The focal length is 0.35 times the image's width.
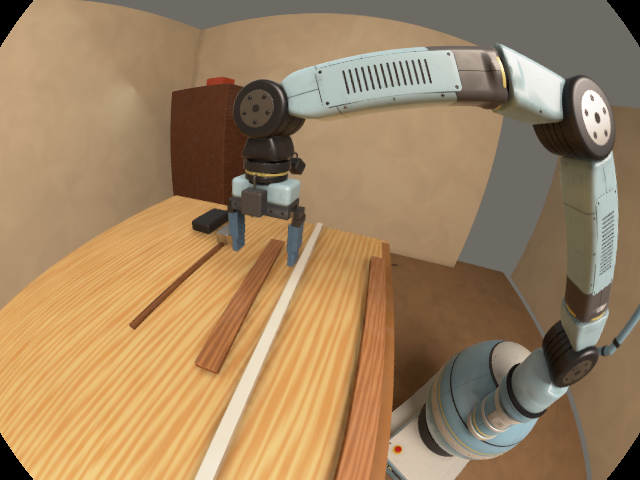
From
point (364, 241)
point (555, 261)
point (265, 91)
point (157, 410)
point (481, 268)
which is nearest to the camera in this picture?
point (265, 91)

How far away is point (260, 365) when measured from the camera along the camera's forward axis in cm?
42.4

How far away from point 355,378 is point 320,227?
28.55 inches

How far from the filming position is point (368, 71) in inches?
7.47

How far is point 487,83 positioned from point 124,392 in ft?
2.628

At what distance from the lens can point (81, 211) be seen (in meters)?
1.221

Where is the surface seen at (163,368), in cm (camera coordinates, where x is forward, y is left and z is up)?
(36.9, 35.9, -29.5)

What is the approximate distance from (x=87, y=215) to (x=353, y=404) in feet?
8.234

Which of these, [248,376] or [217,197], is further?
[217,197]

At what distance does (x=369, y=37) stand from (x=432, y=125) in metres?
1.117

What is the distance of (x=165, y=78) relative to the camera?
1.665 m

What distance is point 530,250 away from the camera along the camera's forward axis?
2.071 m

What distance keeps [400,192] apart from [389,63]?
88.01 inches

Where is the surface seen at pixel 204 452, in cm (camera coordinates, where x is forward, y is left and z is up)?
(24.0, 21.2, -38.9)

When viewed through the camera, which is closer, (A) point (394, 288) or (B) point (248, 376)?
(B) point (248, 376)

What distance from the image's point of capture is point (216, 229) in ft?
3.131

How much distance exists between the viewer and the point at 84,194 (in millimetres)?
1219

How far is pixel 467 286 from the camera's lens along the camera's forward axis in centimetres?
214.1

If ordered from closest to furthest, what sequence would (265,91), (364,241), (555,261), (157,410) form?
1. (265,91)
2. (157,410)
3. (364,241)
4. (555,261)

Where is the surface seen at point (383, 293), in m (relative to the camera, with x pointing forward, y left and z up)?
(0.687, -0.203, -0.171)

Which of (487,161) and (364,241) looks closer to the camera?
(364,241)

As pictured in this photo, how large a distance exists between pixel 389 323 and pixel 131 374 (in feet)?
2.315

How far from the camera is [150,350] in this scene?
0.395 m
